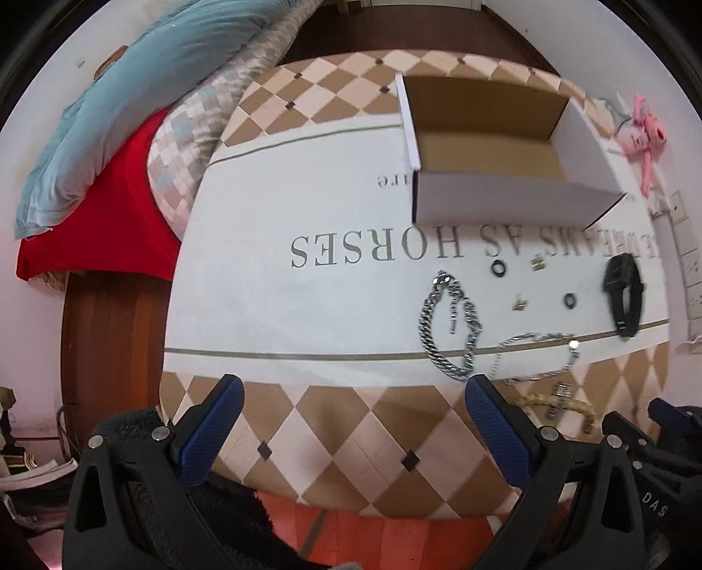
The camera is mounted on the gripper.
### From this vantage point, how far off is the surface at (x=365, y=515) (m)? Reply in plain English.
The range from the camera to the surface at (x=365, y=515) is 0.170 meters.

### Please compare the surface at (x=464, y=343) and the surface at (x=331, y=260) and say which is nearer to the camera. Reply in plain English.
Comparing the surface at (x=464, y=343) with the surface at (x=331, y=260), the nearer to the camera is the surface at (x=464, y=343).

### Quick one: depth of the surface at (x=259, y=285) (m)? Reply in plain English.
The distance from the camera to the surface at (x=259, y=285) comes out to 0.227 meters.

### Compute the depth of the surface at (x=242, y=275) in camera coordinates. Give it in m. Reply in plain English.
The camera depth at the surface at (x=242, y=275) is 0.233 meters.

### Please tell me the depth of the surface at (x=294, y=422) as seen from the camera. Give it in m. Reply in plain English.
The camera is separated from the surface at (x=294, y=422) by 0.197 meters.

